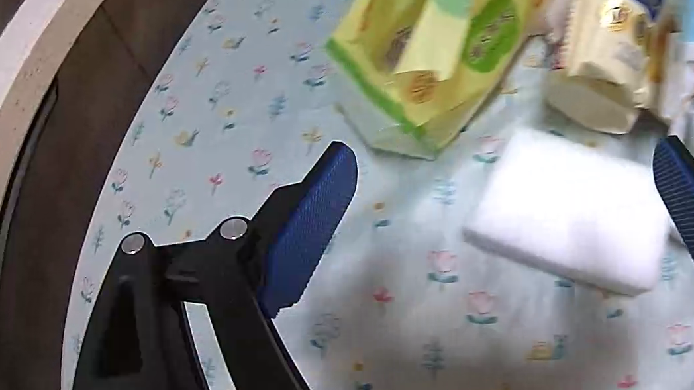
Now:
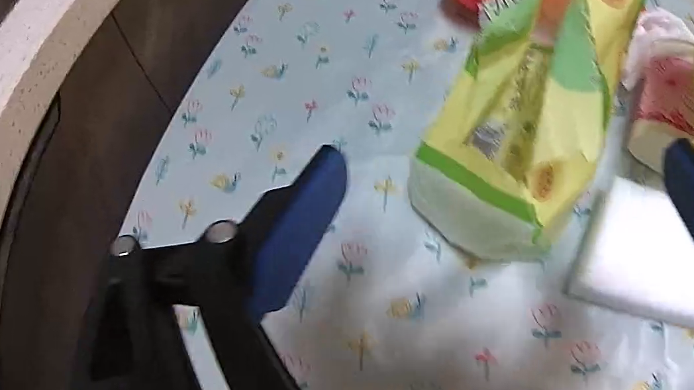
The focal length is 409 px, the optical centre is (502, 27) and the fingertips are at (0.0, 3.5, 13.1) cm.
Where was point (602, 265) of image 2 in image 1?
[502, 213]
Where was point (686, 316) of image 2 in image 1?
[599, 277]
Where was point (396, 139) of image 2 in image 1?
[326, 93]
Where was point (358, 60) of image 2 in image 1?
[304, 28]
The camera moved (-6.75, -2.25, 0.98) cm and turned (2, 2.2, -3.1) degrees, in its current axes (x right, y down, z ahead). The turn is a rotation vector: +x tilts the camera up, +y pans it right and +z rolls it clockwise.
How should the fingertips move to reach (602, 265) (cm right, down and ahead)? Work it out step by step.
Match in image 1: (502, 213)
Lens distortion: too large to triangulate
Estimated depth: about 17.2 cm
Right of the camera: about 4.9 cm
Down from the camera: about 11.7 cm
From the fingertips = (right, down, depth) - fingertips = (4.9, 11.7, 17.2) - (0.0, 3.5, 13.1) = (4.9, 8.2, 4.1) cm
Between the fingers? no
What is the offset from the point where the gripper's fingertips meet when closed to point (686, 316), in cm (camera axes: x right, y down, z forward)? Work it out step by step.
Match in image 1: (599, 277)
Lens distortion: too large to triangulate
Estimated depth: about 15.3 cm
Right of the camera: about 9.4 cm
Down from the camera: about 14.7 cm
From the fingertips = (right, down, depth) - fingertips = (9.4, 14.7, 15.3) - (0.0, 3.5, 13.1) = (9.4, 11.2, 2.2) cm
Between the fingers? no
